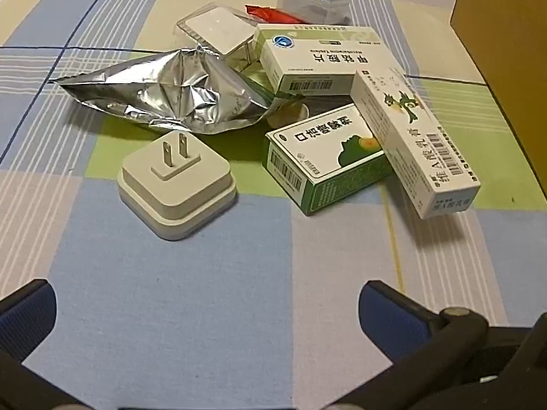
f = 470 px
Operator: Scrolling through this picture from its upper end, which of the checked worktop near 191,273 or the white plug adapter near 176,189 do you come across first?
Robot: The white plug adapter.
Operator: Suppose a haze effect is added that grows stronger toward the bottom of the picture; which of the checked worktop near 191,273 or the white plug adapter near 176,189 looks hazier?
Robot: The checked worktop.
